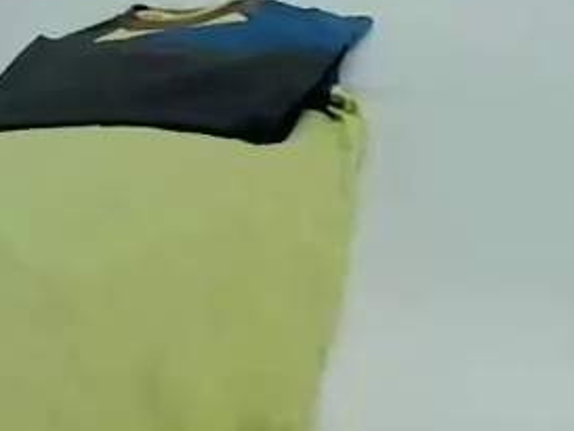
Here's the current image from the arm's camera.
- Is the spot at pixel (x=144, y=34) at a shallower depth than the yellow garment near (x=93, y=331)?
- nope
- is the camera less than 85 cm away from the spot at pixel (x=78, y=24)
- yep
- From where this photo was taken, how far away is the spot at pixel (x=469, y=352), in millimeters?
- It's about 140 mm away.
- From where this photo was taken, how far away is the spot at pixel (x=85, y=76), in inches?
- Estimated at 12.4 in.
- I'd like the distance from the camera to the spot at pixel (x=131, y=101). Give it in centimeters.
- Looks like 27.2 cm.
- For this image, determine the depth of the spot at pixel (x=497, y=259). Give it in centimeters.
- 16.8 cm.
